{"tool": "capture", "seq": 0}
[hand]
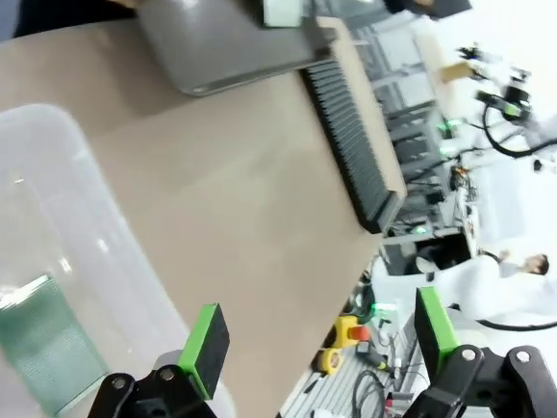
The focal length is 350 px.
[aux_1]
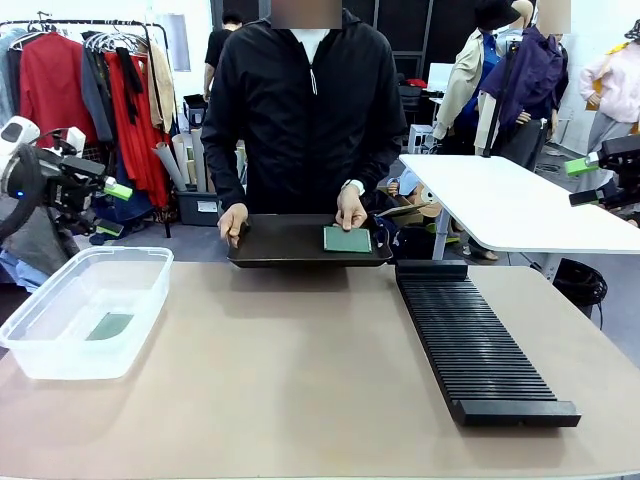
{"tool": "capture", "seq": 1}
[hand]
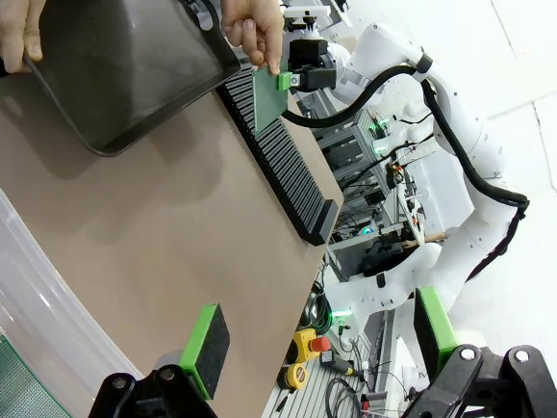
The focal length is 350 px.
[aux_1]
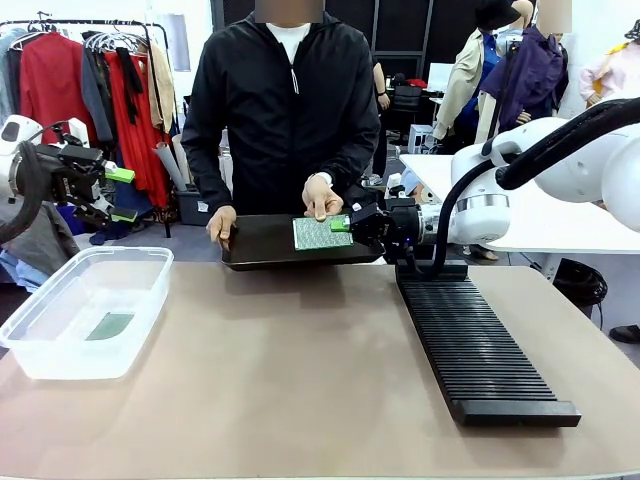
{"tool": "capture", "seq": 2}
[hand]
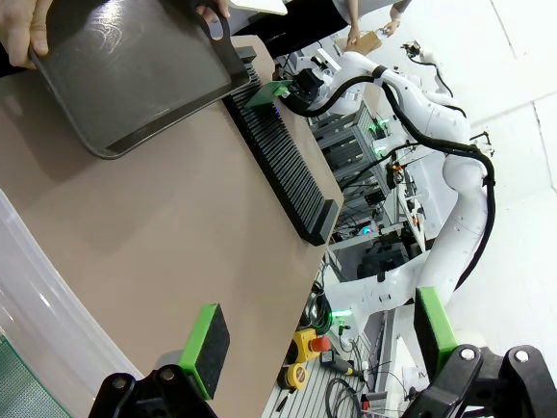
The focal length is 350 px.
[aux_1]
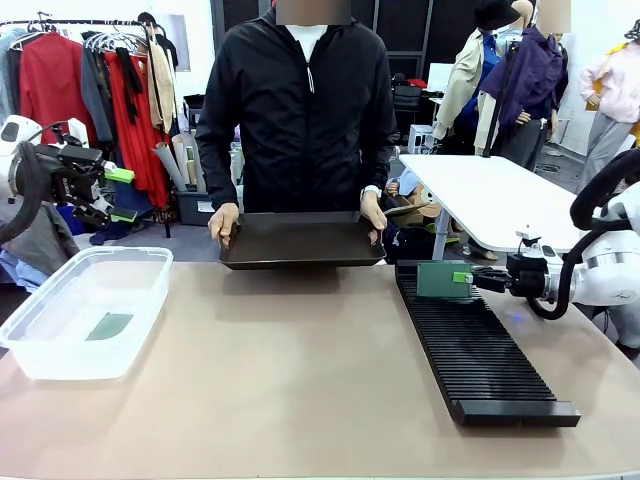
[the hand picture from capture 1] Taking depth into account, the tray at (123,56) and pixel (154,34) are 0.10 m apart.
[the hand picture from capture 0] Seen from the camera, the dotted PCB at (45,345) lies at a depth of 0.26 m.
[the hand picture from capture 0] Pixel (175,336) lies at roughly 0.28 m from the camera.
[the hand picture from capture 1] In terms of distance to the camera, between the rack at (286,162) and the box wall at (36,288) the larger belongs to the rack.
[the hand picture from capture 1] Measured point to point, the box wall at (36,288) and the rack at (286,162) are 0.65 m apart.
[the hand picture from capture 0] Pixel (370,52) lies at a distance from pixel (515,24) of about 1.78 m.
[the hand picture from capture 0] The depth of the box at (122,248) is 0.25 m.
